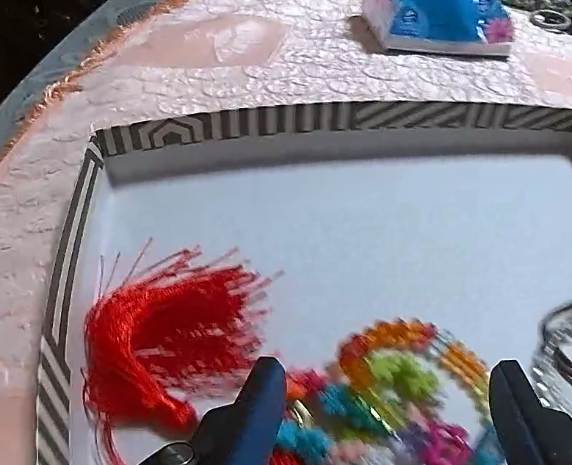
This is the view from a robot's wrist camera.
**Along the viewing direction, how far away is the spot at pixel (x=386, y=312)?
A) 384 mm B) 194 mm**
B

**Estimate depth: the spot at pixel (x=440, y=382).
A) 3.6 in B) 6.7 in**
B

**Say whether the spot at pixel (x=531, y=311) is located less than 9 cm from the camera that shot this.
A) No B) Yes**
A

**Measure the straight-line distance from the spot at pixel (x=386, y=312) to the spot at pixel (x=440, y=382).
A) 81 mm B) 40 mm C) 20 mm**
B

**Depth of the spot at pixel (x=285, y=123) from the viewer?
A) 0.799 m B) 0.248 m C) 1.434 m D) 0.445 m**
B

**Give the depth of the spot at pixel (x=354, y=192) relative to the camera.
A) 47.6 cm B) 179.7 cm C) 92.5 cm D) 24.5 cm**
D

